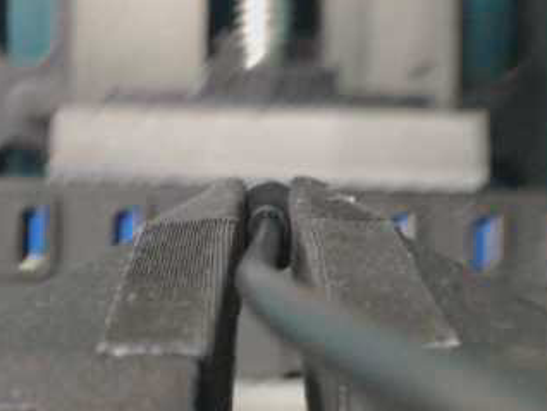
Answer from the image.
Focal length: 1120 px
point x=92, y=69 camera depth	28.1 cm
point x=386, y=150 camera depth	26.1 cm
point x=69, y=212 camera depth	25.4 cm
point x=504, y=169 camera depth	31.1 cm
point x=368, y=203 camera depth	25.9 cm
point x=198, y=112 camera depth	25.9 cm
